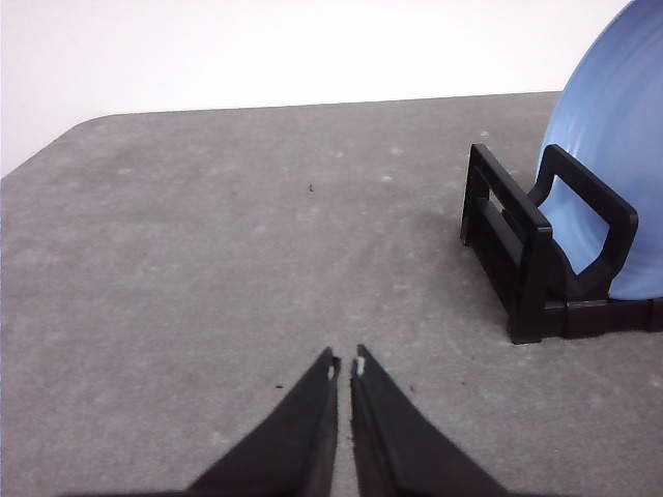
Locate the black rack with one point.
(523, 265)
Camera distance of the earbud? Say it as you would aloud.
no earbud in this image
